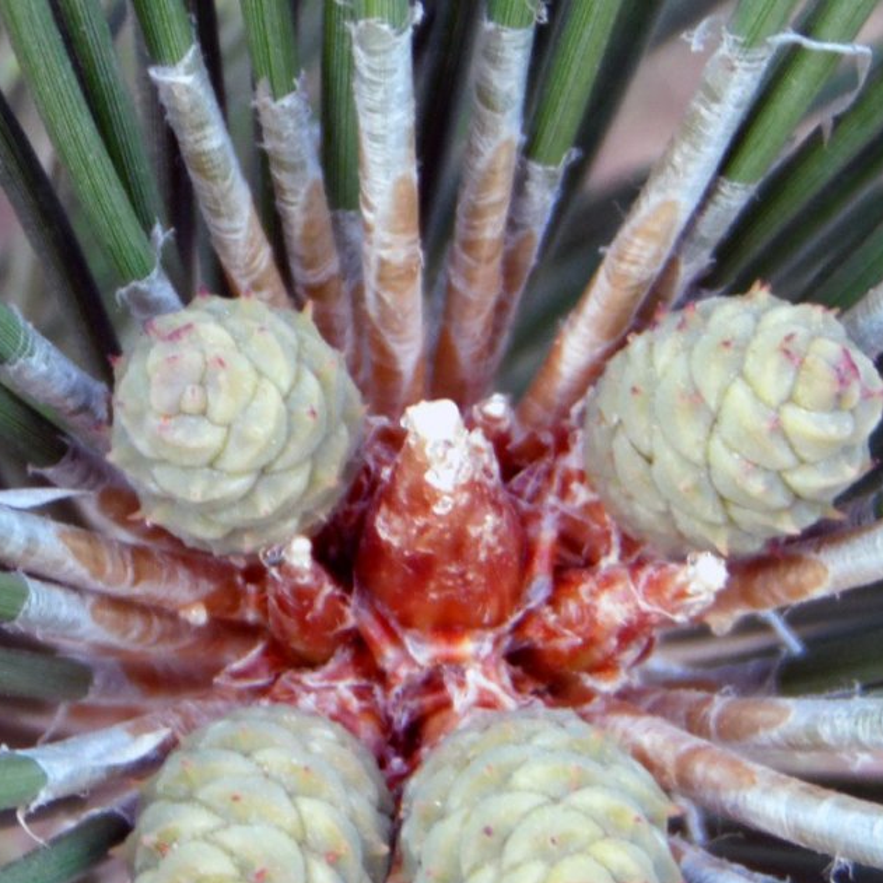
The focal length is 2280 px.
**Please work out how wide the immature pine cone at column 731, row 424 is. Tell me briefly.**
Approximately 1.1 centimetres.

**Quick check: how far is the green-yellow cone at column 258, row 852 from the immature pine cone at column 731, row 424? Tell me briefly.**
Straight line: 2.2 centimetres.

